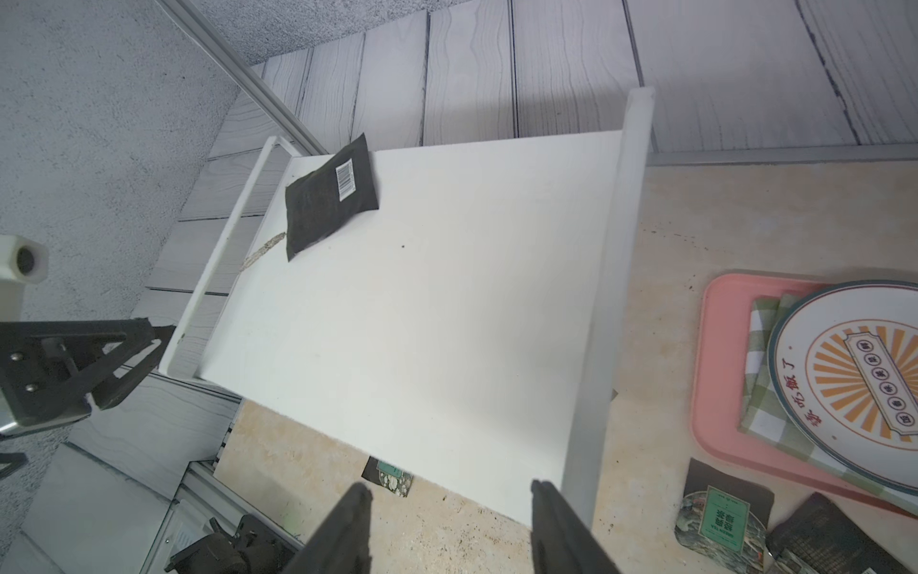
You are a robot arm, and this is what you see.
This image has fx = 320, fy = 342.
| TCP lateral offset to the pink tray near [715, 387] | 31.6 centimetres right. |
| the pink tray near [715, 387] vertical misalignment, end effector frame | 16.8 centimetres down. |
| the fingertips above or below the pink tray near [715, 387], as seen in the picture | Below. |
